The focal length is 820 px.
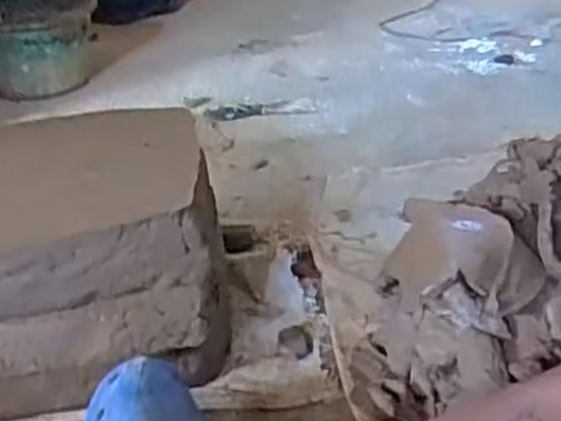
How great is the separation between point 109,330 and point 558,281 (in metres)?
0.40

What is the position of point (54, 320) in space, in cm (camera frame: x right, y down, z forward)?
(-19.3, 9.4, 74.3)

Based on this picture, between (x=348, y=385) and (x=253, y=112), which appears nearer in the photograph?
(x=348, y=385)

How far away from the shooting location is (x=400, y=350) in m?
0.81

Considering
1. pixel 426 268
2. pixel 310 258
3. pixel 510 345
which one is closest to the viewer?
pixel 510 345

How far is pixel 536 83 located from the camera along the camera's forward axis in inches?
56.58

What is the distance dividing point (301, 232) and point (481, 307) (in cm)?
38.7

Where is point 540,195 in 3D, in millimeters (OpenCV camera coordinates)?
(234, -13, 719)

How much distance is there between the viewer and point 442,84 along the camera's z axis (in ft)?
4.86

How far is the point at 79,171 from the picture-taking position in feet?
2.64

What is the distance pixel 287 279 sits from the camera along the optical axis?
0.94 meters

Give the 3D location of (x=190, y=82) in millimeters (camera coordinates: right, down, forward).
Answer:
(-168, -242, 1570)

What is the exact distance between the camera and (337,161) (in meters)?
1.27

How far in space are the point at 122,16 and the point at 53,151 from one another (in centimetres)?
120.4

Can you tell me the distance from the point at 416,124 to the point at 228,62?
50.8cm

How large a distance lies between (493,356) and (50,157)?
453 millimetres

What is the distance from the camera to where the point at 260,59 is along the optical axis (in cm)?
166.9

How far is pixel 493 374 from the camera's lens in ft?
2.24

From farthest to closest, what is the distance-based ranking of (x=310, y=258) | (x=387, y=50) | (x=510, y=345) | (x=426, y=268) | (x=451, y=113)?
(x=387, y=50), (x=451, y=113), (x=310, y=258), (x=426, y=268), (x=510, y=345)

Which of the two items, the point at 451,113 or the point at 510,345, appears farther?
the point at 451,113

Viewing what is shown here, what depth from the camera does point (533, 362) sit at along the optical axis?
682 millimetres

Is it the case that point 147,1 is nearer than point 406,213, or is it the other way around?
point 406,213

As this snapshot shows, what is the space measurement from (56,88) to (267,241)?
685 mm
